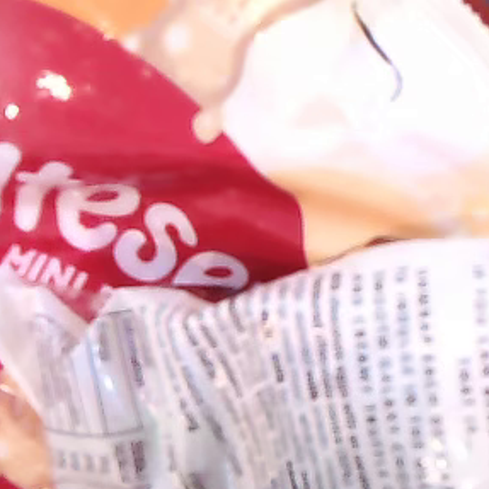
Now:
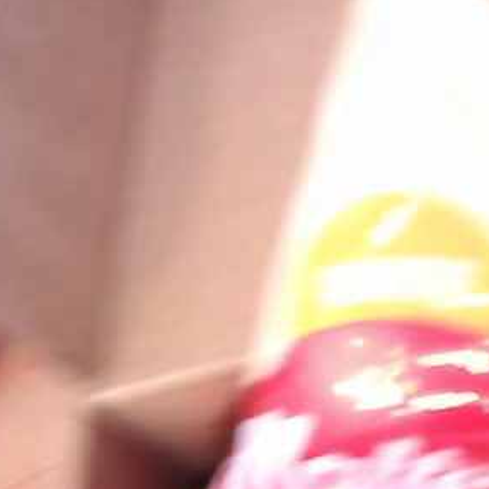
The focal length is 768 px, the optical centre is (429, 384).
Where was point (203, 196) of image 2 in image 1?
out of view
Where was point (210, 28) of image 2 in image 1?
out of view
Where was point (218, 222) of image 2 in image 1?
out of view
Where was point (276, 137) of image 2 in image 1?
out of view
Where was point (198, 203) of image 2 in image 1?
out of view
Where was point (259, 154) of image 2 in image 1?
out of view
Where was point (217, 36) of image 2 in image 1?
out of view
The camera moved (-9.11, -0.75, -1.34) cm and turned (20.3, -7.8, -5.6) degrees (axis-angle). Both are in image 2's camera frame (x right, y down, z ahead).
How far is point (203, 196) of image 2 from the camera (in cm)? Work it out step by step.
Same point in image 1: out of view, so can't triangulate
Depth by eye ~ 21.0 cm
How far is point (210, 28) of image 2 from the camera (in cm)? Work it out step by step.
Same point in image 1: out of view, so can't triangulate
Depth by eye ~ 25.1 cm
